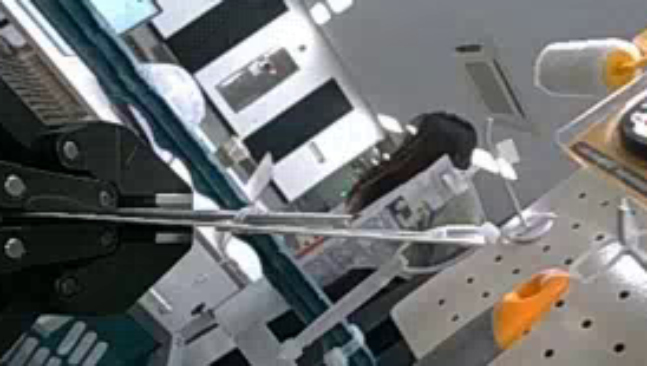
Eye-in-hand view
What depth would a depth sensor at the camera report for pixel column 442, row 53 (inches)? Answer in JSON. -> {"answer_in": 167.7}
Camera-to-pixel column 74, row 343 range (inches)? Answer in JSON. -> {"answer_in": 13.1}
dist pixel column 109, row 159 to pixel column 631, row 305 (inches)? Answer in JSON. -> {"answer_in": 11.0}
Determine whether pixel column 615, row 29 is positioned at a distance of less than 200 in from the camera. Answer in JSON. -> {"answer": true}
